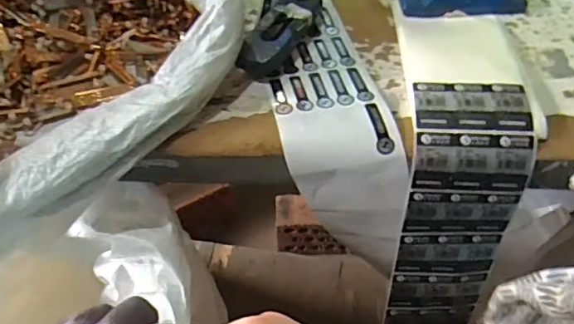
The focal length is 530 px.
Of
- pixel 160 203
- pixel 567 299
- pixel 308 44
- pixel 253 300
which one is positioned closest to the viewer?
pixel 567 299

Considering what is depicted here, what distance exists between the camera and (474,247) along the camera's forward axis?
0.526 metres

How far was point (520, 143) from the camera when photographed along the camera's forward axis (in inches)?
17.91

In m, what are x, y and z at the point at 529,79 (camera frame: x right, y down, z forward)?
(0.230, -0.078, 0.504)

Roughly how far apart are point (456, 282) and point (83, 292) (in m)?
0.429

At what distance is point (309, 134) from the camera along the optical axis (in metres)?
0.467

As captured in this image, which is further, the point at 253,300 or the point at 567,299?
the point at 253,300

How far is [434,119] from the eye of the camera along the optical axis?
18.33 inches

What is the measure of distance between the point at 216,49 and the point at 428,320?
0.392 metres

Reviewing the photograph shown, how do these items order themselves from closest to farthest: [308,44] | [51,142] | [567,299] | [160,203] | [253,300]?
1. [567,299]
2. [51,142]
3. [160,203]
4. [308,44]
5. [253,300]

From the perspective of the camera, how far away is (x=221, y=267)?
3.453 ft

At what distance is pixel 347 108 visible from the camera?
482 millimetres

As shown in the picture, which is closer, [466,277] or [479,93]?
[479,93]

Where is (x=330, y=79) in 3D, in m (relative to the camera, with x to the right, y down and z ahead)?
(0.042, -0.080, 0.516)

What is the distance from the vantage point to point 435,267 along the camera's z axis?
1.778ft

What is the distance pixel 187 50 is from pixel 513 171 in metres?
0.306

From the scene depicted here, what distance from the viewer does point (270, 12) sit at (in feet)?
1.841

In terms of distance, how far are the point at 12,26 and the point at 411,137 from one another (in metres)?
0.397

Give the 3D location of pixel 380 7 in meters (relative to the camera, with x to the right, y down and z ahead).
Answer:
(0.107, -0.177, 0.611)

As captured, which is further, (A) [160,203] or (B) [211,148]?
(A) [160,203]

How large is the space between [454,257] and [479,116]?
0.152m

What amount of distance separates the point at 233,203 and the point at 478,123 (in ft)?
2.836

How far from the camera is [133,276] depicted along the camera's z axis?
502 mm
